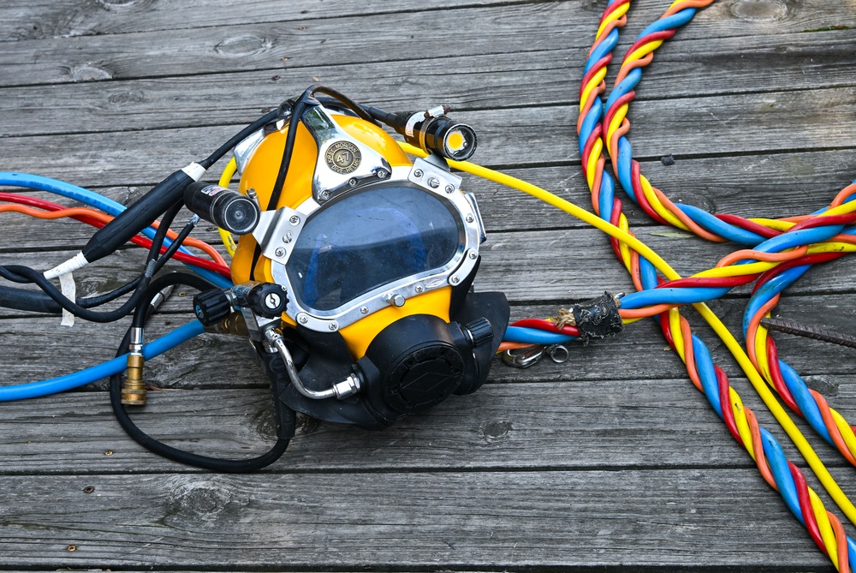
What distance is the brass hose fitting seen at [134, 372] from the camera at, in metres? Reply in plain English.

Around 1.40m.

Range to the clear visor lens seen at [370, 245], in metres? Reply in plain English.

About 1.22m from the camera.

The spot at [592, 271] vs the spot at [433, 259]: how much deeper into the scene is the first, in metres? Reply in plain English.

0.28m more distance.

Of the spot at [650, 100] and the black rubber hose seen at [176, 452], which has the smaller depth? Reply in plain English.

Looks like the black rubber hose seen at [176, 452].

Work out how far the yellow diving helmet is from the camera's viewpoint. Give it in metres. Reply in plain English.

Looks like 1.22m.

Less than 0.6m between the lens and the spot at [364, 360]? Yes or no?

no

